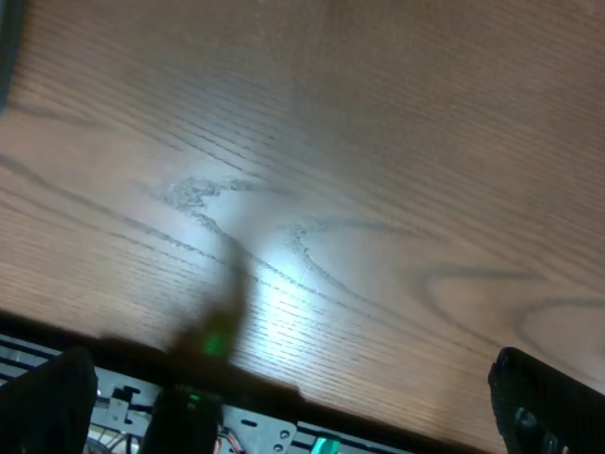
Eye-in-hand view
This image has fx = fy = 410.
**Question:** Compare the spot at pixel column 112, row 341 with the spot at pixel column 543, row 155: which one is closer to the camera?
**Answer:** spot at pixel column 543, row 155

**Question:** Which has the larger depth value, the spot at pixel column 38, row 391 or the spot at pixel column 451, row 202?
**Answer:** spot at pixel column 451, row 202

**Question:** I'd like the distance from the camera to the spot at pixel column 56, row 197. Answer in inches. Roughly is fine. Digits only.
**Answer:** 13

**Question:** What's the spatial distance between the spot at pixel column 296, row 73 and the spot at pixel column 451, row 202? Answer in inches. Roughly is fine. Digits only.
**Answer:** 6

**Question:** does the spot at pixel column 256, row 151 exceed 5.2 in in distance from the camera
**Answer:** Yes

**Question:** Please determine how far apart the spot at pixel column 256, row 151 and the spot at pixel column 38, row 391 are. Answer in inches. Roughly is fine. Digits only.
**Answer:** 10

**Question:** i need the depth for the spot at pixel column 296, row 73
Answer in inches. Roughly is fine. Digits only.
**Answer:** 11

